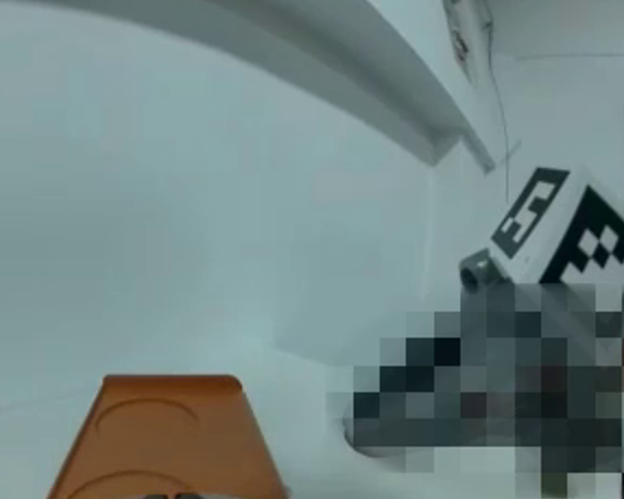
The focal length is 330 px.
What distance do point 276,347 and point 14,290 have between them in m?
0.507

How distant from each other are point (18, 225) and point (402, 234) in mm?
1057

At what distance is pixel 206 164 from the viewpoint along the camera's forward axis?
1.652 ft

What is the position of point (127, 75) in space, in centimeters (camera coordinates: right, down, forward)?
(-22.3, -25.4, 39.8)

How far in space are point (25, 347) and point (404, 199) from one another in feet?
3.617

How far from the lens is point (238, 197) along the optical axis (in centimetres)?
55.9

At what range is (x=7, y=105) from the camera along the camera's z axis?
0.270 metres

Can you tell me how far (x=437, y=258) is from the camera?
139.9cm

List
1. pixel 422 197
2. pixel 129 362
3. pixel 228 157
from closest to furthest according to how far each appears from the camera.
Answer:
pixel 129 362 → pixel 228 157 → pixel 422 197

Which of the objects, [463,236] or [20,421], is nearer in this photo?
[20,421]

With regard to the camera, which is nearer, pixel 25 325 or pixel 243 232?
pixel 25 325

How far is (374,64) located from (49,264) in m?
0.888

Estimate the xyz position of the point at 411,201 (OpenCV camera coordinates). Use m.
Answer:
(0.330, -0.162, 1.192)

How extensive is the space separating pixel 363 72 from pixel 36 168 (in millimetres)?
840

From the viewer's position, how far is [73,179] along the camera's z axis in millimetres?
336

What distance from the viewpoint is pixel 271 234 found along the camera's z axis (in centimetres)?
63.0

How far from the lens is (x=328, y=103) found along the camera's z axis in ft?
2.554

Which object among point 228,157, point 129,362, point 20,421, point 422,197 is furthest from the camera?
point 422,197

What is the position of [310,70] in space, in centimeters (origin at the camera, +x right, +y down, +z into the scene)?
(1.7, -38.3, 73.1)

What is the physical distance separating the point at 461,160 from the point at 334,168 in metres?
0.790

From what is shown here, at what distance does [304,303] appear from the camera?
0.730 meters

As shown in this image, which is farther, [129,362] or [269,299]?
[269,299]

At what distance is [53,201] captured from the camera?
31.5cm
